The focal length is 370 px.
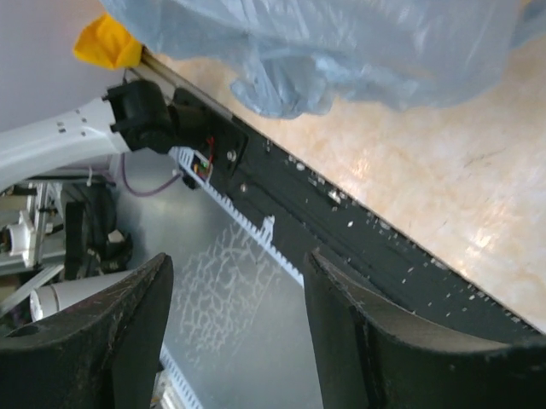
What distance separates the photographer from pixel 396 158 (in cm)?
37.5

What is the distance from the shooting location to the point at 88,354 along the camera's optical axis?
0.215 ft

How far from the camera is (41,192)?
46.37 inches

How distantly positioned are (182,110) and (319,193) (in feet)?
0.780

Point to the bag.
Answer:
(330, 43)

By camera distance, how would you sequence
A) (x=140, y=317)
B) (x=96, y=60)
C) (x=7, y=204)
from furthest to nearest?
1. (x=7, y=204)
2. (x=96, y=60)
3. (x=140, y=317)

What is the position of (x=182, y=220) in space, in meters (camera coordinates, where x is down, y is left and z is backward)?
(0.028, 0.160, -0.638)

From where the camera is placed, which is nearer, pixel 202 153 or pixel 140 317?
pixel 140 317

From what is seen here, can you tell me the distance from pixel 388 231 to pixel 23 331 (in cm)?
35.6

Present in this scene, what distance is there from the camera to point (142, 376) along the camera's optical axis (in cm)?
10.1

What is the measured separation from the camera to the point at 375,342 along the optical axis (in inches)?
2.80

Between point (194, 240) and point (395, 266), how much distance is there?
35.0 centimetres

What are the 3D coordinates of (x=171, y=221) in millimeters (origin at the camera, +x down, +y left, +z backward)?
(30, 184, -658)

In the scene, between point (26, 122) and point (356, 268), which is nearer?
point (356, 268)

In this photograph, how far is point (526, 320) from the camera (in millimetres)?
309

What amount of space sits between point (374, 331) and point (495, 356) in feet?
0.105

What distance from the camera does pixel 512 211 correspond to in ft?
1.020

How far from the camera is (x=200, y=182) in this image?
592 mm
